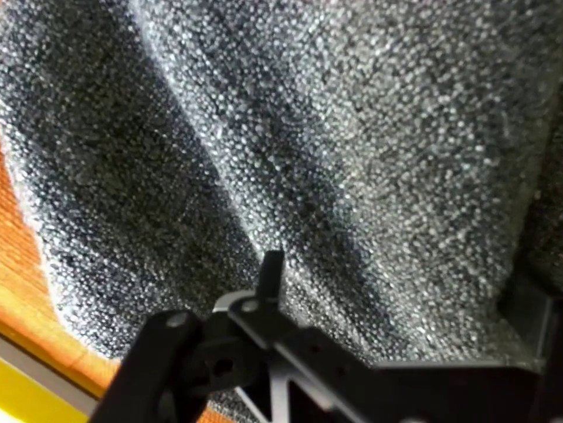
depth to the spot at pixel (54,254) (inches): 6.7
straight-line distance the spot at pixel (54,254) to the spot at pixel (540,387) (inches): 6.5
the spot at pixel (483,229) camera distance (inches): 5.3
distance camera to the spot at pixel (540,387) (inches): 2.9
